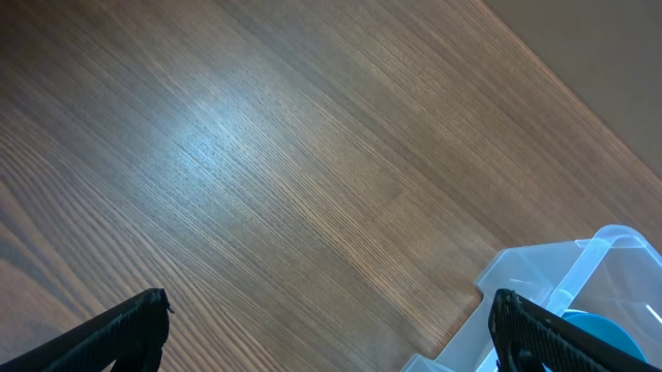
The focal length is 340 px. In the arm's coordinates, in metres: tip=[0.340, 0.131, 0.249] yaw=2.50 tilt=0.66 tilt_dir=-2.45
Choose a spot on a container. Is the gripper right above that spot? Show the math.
Container: at (619, 285)
Where the gripper would land: (284, 264)
Gap right in the image: about 0.309 m
Gap up in the image: about -0.015 m
Image right, in the arm's axes = (cos(yaw), sin(yaw)) = (cos(2.50), sin(2.50)) = (-0.801, 0.598)
Image up, in the arm's axes = (-sin(yaw), cos(yaw)) = (-0.598, -0.801)
Move = gap right * image right + gap up * image up = 0.309 * (-0.801, 0.598) + (-0.015) * (-0.598, -0.801) = (-0.239, 0.197) m
Goal = tip + move = (0.340, 0.131) + (-0.239, 0.197) = (0.101, 0.328) m
Length of the move = sqrt((-0.239)^2 + 0.197^2) = 0.310 m
Lined up (within 0.02 m)? 0.310 >= 0.02, so no
